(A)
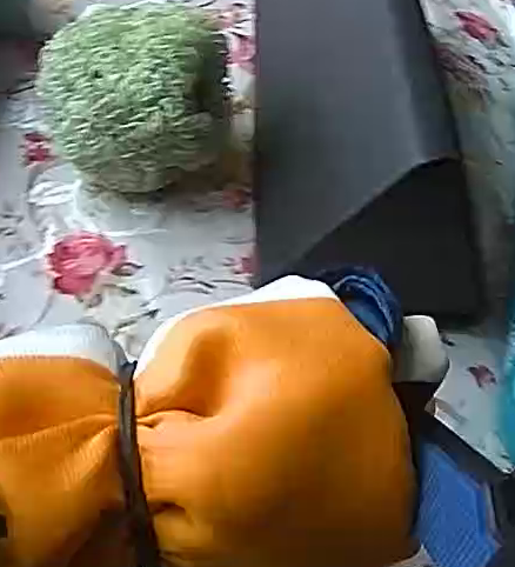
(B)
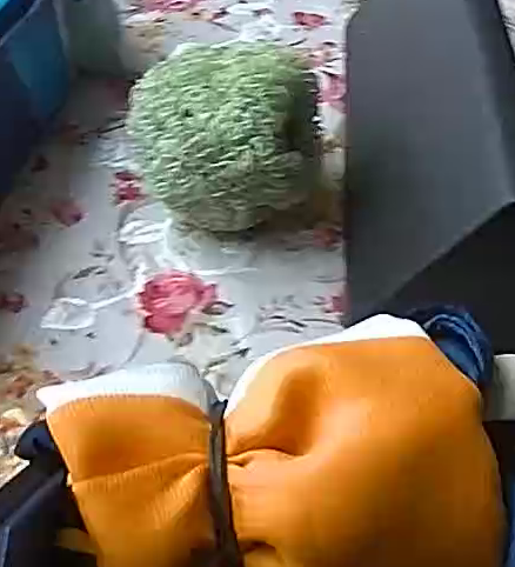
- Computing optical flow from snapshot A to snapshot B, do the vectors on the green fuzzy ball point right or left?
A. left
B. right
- B.
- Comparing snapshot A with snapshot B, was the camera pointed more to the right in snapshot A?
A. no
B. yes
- B.
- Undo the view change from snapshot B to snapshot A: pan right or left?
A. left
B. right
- A.
